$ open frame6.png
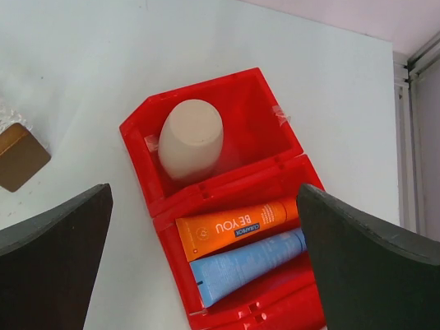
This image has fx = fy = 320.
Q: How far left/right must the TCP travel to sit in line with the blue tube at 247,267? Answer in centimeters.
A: Maybe 4.5 centimetres to the right.
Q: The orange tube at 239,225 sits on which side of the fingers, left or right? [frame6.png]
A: Right, no doubt.
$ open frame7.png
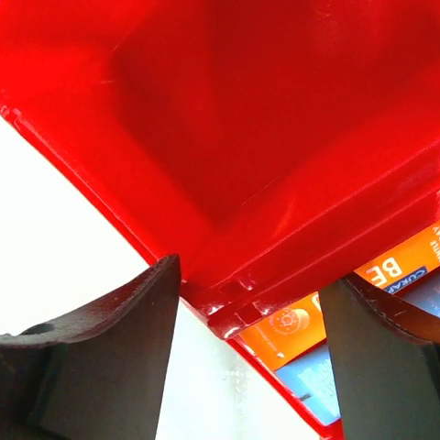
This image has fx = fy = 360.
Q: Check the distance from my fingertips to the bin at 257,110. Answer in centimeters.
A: Around 7.4 centimetres, I'd say.
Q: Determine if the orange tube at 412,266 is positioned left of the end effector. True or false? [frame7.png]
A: False.
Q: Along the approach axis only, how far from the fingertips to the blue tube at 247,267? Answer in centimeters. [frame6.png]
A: About 3.9 centimetres, forward only.
